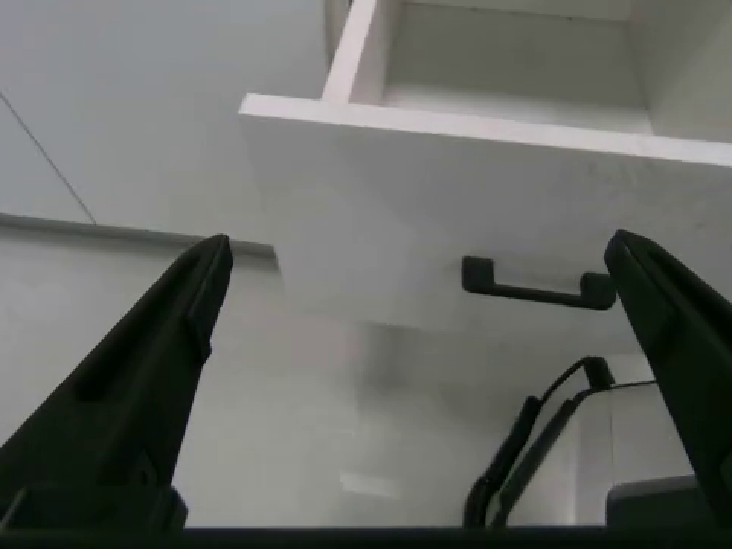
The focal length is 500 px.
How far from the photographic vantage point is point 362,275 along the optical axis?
363mm

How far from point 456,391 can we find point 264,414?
27.4 cm

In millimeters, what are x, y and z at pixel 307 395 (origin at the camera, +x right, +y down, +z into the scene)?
(-82, 173, 715)

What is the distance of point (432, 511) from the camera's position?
24.59 inches

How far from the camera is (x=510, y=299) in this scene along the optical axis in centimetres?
35.6

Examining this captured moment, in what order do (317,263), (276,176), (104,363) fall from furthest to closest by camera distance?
(317,263), (276,176), (104,363)

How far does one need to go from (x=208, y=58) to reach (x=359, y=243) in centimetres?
30.0

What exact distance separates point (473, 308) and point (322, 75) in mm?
283

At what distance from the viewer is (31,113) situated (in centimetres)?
60.4

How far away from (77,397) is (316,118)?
0.664 ft

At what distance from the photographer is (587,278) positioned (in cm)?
31.9

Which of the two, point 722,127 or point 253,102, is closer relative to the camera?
point 253,102

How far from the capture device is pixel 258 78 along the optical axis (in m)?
0.514

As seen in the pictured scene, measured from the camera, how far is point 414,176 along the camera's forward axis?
0.275 metres

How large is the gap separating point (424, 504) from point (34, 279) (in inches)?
27.89

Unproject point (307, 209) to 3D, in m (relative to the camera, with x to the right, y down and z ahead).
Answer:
(-0.035, -0.040, 0.313)

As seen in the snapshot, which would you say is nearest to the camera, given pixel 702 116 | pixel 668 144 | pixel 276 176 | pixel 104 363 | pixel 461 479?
pixel 104 363

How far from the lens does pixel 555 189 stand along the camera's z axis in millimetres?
265

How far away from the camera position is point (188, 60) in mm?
511

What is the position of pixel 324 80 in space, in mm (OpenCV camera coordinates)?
(-41, -194, 504)

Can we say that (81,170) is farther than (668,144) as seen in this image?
Yes

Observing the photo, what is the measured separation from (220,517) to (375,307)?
417 millimetres

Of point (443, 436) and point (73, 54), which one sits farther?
point (443, 436)
